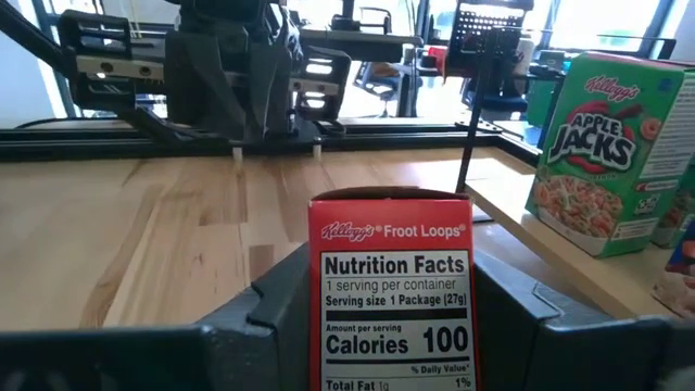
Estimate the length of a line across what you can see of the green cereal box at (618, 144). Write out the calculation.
Real size ≈ 12.0 cm
Endpoints: (583, 248), (648, 61)
Apparent size = √((648 − 583)² + (248 − 61)²) = 198 px
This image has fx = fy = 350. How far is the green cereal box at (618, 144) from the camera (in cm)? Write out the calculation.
Distance = focal length × real size ÷ apparent size = 350 × 12.0 ÷ 198 = 21.2 cm
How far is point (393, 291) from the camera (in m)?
0.084
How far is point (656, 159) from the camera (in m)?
0.199
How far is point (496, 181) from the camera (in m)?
0.335
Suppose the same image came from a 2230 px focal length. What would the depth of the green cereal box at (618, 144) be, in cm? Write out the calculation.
Distance = focal length × real size ÷ apparent size = 2230 × 12.0 ÷ 198 = 135.2 cm
